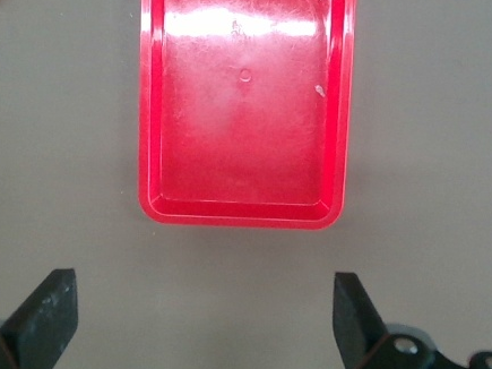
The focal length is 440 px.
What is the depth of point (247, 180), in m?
0.588
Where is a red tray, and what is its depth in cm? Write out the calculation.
Location: (246, 93)
Endpoints: (140, 91), (349, 98)
Size in the image = √((349 − 140)² + (98 − 91)²) = 209 px
Real size ≈ 26.3 cm
Depth = focal length × real size ÷ size in the image = 440 × 26.3 ÷ 209 = 55.4 cm
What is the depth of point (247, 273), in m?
0.602
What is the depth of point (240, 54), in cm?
57.1
